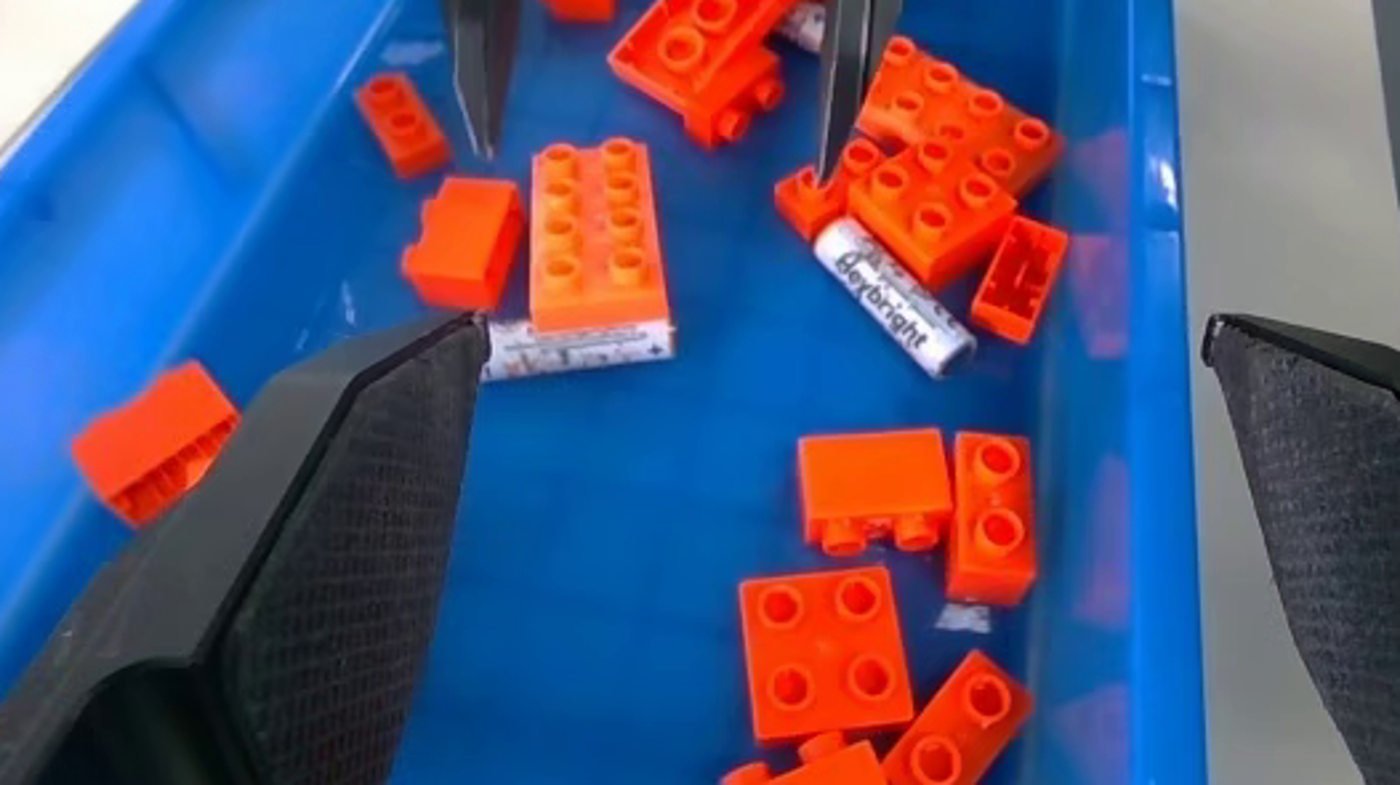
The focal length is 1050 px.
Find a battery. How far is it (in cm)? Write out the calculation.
Position in the image: (845, 248)
Edge pixels: (825, 228), (960, 364)
Apparent size = sqrt((960 - 825)^2 + (364 - 228)^2) = 192 px
Physical size ≈ 4.5 cm
Distance = focal length * physical size / apparent size = 1050 * 4.5 / 192 = 24.6 cm
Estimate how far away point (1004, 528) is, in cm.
19.8
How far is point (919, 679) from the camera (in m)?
0.198
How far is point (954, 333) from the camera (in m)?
0.232
